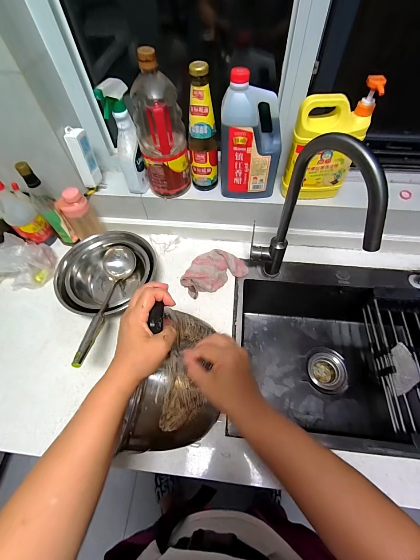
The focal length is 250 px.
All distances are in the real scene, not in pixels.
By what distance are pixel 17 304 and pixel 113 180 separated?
42.3 centimetres

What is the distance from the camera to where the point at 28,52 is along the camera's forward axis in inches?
20.50

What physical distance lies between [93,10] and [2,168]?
150.2 cm

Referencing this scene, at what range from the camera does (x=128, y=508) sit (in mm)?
1020

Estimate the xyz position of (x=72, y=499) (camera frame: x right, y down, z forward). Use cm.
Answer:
(-13.0, 20.7, 24.0)

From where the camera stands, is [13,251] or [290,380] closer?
[13,251]

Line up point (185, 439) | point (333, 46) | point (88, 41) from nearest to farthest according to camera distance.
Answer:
point (185, 439), point (333, 46), point (88, 41)

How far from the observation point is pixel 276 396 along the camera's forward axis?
0.731 m

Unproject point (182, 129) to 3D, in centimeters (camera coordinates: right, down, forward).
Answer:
(-6.2, -33.8, 57.1)

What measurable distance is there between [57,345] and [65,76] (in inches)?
24.04

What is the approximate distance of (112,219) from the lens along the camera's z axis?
0.741 metres

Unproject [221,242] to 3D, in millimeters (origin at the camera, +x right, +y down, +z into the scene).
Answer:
(34, -113, 764)

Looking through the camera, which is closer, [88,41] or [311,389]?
[311,389]

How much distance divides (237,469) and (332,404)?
0.369 meters

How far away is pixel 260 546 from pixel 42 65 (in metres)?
0.930

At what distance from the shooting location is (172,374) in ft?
1.151

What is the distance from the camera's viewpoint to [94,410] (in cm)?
27.5

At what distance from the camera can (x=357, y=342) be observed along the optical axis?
35.06 inches

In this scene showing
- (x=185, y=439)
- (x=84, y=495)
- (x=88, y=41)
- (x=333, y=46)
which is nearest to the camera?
(x=84, y=495)

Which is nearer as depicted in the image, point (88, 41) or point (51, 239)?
point (51, 239)

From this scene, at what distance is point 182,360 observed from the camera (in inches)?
14.18

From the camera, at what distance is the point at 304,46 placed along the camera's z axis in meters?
0.482

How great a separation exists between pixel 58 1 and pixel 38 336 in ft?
2.269
